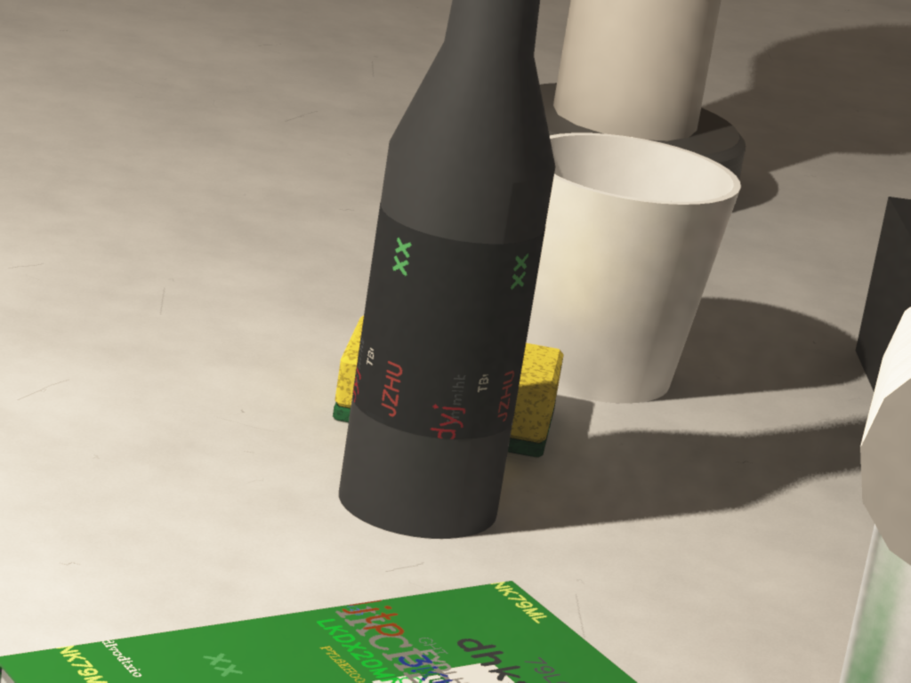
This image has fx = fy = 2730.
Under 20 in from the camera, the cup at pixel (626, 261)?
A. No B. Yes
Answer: A
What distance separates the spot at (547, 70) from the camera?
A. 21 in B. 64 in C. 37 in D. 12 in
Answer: B
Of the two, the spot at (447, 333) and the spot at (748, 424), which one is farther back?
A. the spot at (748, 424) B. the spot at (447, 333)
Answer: A
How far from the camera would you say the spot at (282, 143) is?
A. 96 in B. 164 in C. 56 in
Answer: C
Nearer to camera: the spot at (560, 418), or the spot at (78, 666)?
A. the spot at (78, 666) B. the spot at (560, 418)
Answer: A
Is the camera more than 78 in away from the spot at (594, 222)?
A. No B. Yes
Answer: A
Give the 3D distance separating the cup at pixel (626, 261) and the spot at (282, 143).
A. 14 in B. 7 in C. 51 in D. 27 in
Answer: A
